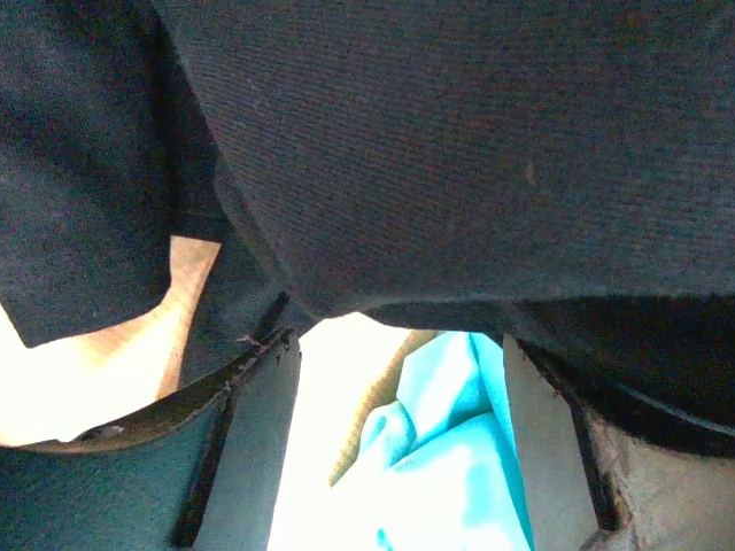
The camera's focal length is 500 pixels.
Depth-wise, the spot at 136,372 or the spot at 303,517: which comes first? Between the spot at 303,517 and the spot at 136,372, the nearer to the camera turns out to be the spot at 136,372.
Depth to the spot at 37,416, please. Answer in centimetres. From the look of it, the spot at 37,416 is 15.0 cm from the camera.
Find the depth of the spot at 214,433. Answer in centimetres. From the look of it, the spot at 214,433 is 8.1 cm from the camera.
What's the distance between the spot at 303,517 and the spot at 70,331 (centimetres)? The spot at 303,517 and the spot at 70,331 sit about 12.3 cm from each other.
